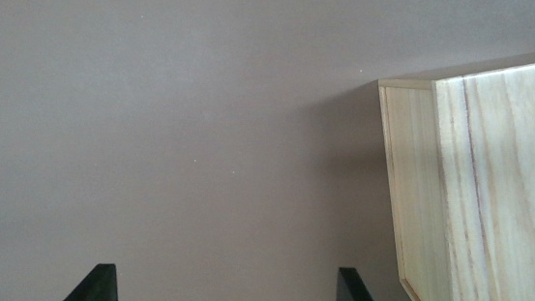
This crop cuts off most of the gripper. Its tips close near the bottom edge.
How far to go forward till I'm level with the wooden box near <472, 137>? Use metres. 0.222 metres.
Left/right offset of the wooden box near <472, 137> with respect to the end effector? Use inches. 9.3 inches right, more or less.
